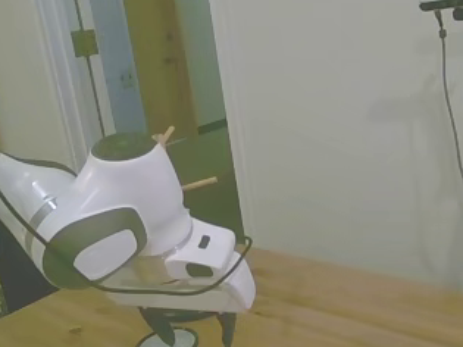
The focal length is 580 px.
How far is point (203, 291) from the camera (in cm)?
72.1
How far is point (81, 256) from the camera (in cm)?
57.9
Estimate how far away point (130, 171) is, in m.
0.599
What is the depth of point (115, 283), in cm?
74.8
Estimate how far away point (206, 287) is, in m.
0.718
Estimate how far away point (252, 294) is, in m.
0.724
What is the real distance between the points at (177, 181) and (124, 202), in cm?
7.0
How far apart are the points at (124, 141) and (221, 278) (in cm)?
19.8
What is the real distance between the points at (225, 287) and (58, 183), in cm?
23.3
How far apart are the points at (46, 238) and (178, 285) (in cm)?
20.2
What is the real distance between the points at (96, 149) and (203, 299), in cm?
24.1
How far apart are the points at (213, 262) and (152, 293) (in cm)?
12.5
